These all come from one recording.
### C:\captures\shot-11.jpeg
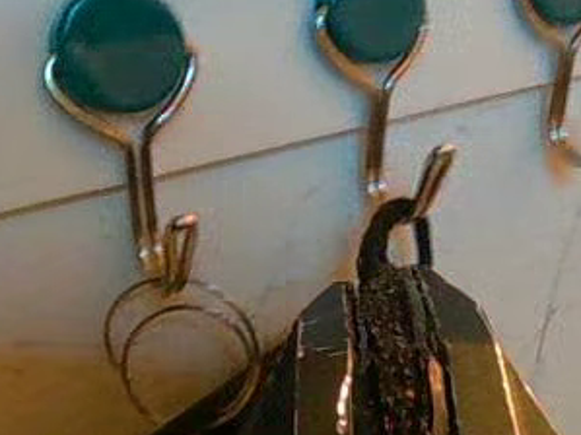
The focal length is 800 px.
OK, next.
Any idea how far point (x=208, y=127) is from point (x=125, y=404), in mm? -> 44 millimeters
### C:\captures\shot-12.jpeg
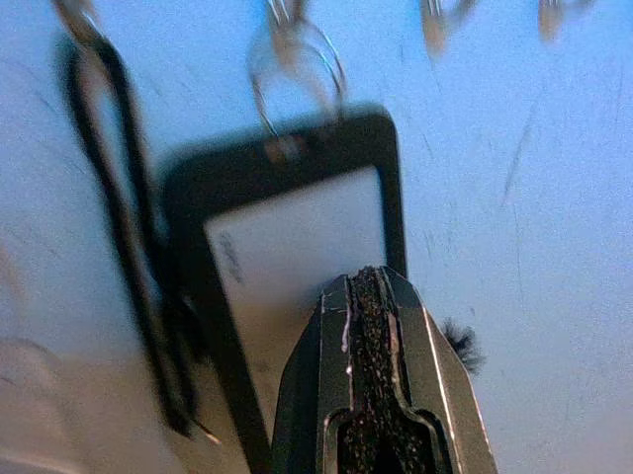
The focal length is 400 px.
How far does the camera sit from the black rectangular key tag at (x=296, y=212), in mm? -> 101 millimeters
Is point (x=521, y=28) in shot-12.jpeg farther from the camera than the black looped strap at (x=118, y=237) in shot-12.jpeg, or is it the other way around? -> point (x=521, y=28) in shot-12.jpeg
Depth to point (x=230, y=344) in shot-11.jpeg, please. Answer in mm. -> 126 millimeters
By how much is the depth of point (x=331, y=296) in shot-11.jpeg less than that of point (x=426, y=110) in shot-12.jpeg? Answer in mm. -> 26 millimeters
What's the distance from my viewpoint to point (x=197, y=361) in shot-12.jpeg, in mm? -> 104 millimeters
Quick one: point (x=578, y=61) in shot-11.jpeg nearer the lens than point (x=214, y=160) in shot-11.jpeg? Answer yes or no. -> no
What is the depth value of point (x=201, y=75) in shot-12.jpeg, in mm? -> 90 millimeters
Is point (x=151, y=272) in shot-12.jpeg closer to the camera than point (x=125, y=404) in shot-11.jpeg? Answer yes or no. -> yes
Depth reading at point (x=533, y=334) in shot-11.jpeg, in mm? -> 160 millimeters
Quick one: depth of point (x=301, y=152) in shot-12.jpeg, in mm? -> 98 millimeters
